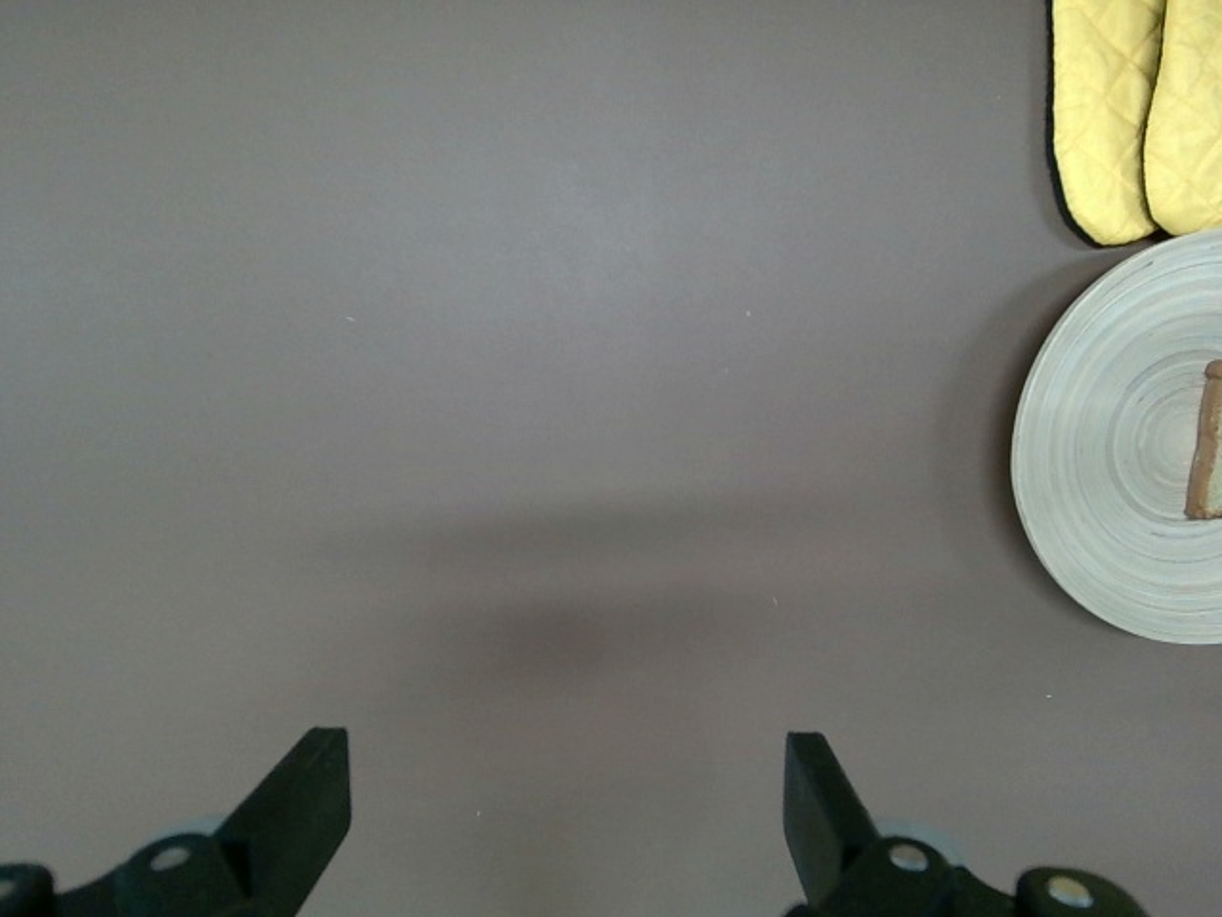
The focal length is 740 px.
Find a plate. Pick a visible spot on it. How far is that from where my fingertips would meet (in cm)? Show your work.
Where the fingertips would meet: at (570, 746), depth ≈ 16.4 cm
Plate: at (1104, 428), depth ≈ 53.5 cm
Ahead = object depth − fingertip depth = 53.5 − 16.4 = 37.1 cm
Right of the fingertips ≈ 36.6 cm
Down from the fingertips ≈ -9.0 cm
Total distance = √(ahead² + right² + down²) = √(37.1² + 36.6² + (-9.0)²) = 52.9 cm
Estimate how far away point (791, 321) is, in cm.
53.0
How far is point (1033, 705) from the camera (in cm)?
58.2
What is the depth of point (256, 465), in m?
0.531
